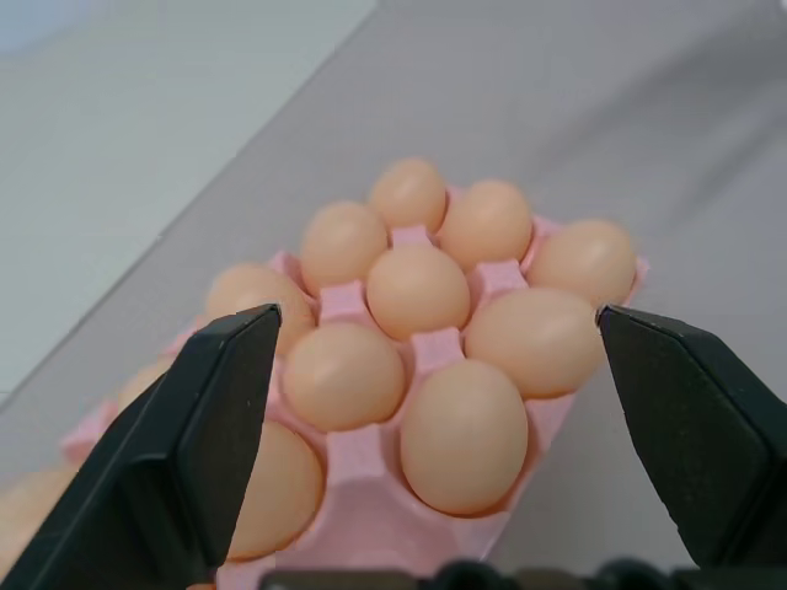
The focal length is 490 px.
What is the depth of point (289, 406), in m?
0.150
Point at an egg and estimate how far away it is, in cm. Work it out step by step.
Location: (342, 380)
Edge pixels: (283, 377), (405, 377)
Size in the image = 405 - 283 = 122 px
True size: about 3.9 cm
Depth = focal length * true size / size in the image = 490 * 3.9 / 122 = 15.7 cm
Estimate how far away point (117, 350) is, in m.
0.227
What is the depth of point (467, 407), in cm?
13.6
